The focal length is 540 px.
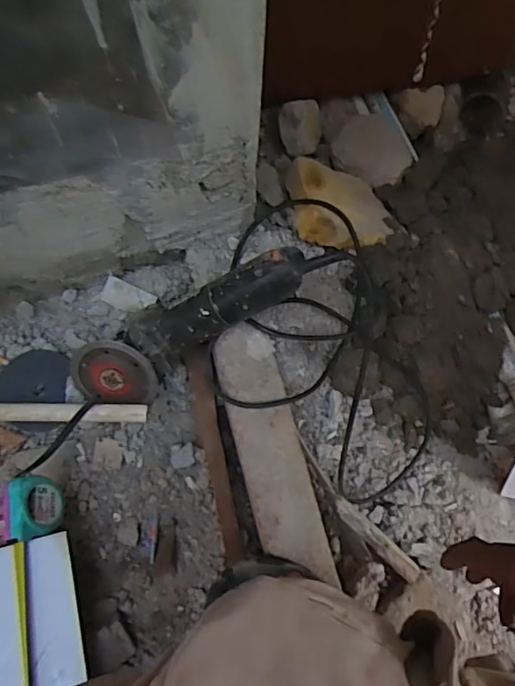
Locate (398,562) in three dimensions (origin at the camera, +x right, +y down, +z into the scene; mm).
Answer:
(160, 249, 609)

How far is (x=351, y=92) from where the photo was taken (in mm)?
841

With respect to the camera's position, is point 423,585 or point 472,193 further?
point 472,193

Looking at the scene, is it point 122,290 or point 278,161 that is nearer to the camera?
point 122,290

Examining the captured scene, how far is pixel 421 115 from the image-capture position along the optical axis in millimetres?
838

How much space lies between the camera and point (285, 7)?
745 mm

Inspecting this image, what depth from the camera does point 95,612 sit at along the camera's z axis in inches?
24.50

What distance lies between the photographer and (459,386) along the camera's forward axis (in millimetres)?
716

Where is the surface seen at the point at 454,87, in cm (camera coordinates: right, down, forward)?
(32.0, -41.6, 87.2)

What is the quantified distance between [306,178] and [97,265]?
285mm

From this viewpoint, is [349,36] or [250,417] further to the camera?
[349,36]

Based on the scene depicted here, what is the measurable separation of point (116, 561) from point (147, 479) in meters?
0.10

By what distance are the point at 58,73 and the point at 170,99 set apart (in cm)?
9.0

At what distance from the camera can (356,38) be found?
0.79m

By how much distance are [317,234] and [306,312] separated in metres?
0.10

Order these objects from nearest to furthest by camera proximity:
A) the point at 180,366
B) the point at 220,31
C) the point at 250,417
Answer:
the point at 220,31 < the point at 250,417 < the point at 180,366

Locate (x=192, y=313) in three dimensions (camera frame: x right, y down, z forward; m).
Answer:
(-0.071, -0.032, 0.586)

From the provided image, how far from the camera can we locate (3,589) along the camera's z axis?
0.54 meters

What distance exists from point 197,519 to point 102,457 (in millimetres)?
142

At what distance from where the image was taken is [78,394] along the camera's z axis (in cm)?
64.0

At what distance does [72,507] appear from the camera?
0.65 metres

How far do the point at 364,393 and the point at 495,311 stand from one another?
0.21m

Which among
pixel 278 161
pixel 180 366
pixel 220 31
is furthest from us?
pixel 278 161
